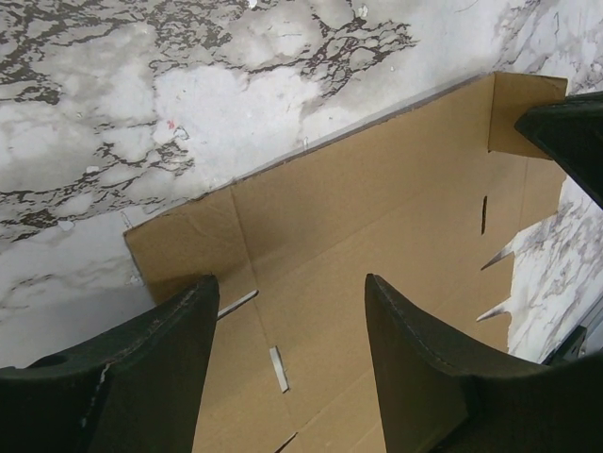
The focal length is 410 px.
- Estimate the distance from the camera to the surface at (601,52). (Unit: centimetres)
- about 33.9 cm
- Give me the depth of the surface at (240,222). (Unit: centimetres)
- about 15.4 cm
- What's nearer the camera in this picture, the surface at (138,395) or the surface at (191,30)?
- the surface at (138,395)
- I need the depth offset of the surface at (341,381) relative to the surface at (47,131), please. (Unit: centimetres)
- about 11.2 cm
- I need the actual distance from the surface at (341,381) to the surface at (47,131), not the on-screen one. (Unit: centimetres)
- about 18.0 cm
